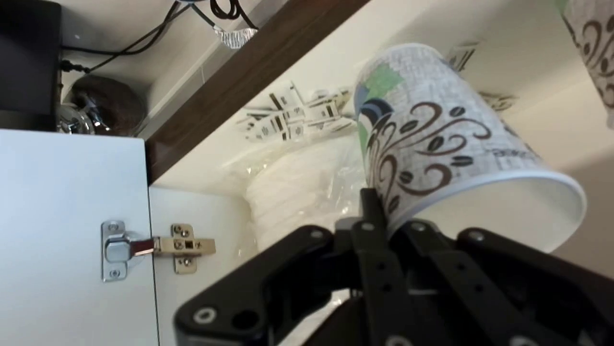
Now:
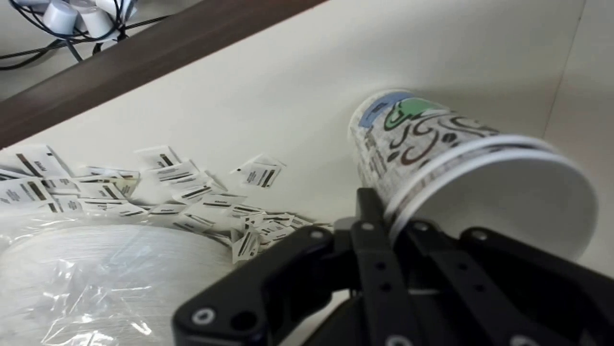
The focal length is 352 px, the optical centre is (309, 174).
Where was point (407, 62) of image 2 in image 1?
out of view
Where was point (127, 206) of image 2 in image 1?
[340, 121]
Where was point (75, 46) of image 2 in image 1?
[196, 5]
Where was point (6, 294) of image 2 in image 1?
[274, 207]
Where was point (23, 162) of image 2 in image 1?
[272, 100]
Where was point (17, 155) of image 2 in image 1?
[268, 95]
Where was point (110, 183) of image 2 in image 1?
[332, 102]
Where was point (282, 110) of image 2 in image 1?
out of view
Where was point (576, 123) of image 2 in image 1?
out of view
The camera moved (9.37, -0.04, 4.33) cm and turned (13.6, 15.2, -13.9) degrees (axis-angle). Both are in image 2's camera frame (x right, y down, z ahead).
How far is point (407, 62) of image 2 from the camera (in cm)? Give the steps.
Same point in image 1: out of view, so can't triangulate
Depth ≈ 21.6 cm
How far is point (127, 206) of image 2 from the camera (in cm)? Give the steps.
Same point in image 1: (340, 121)
Lens distortion: small
With the camera's turn undone = (340, 121) rotated by (-13.6, -15.2, 13.9) degrees = (248, 202)
Parallax in x = 248 - 127 = 121 px
Pixels from centre = 248 - 309 = -61 px
Depth = (focal length · move right - pixels from centre · move ahead) / parallax = (352 · 9.37 - (-61) · 4.33) / 121 = (3298.24 - (-264.13)) / 121 = 3562.37 / 121 = 29.4 cm
